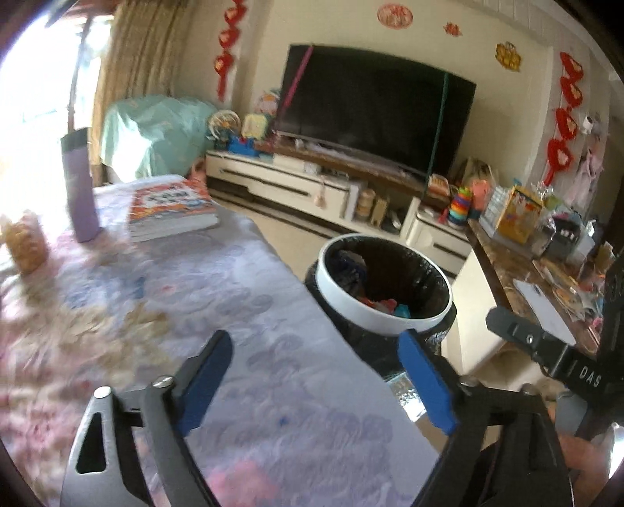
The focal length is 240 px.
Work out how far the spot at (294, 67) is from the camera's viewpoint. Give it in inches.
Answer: 44.5 in
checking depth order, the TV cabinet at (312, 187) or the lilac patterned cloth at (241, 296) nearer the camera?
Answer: The lilac patterned cloth
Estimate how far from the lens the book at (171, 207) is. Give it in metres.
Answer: 0.339 m
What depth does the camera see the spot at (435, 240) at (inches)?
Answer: 46.7 in
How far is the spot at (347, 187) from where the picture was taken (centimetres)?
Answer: 128.6 cm
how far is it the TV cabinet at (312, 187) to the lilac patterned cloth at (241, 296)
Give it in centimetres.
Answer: 119.9 cm
